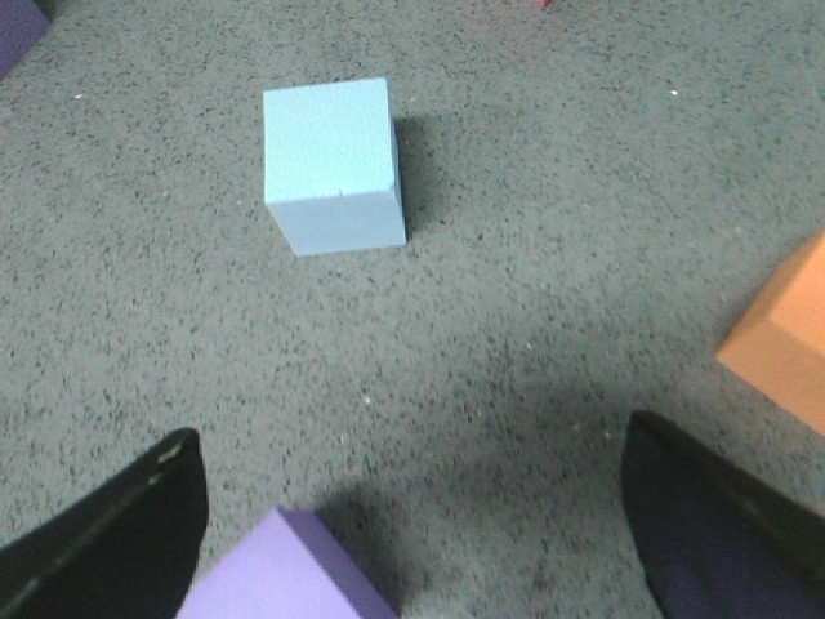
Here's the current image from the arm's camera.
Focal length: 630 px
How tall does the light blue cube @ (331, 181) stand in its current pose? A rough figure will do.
Approximately 6 cm

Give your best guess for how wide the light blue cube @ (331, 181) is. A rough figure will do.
Approximately 6 cm

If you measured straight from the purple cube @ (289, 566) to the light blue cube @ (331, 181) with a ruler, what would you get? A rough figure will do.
Approximately 16 cm

